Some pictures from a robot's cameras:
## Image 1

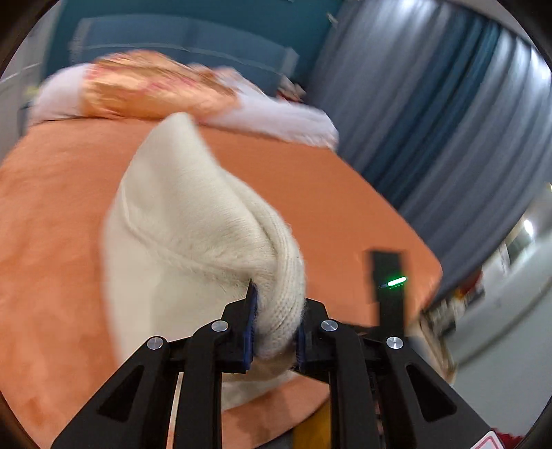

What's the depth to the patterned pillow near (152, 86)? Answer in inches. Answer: 24.3
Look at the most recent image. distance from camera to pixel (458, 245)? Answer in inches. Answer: 38.2
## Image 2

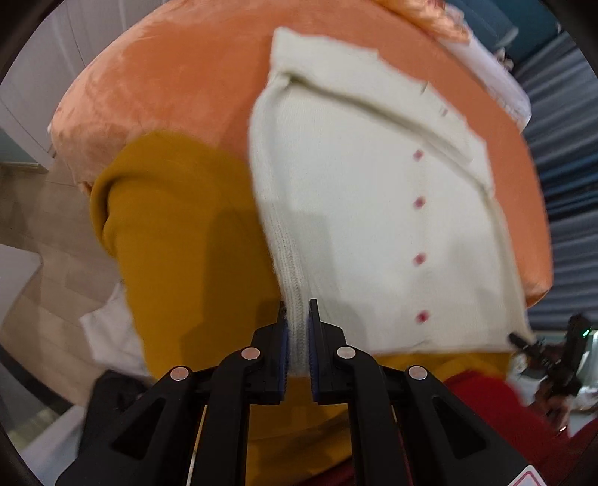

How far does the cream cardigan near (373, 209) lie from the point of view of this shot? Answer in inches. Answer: 9.4
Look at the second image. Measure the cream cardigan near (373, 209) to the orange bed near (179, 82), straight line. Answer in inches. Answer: 12.4
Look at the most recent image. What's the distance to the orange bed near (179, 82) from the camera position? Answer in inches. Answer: 9.0
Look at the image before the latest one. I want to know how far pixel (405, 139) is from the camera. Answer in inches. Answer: 45.5
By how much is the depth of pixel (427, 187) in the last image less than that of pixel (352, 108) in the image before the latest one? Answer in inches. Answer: 46.7
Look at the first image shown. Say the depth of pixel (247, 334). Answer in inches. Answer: 3.0
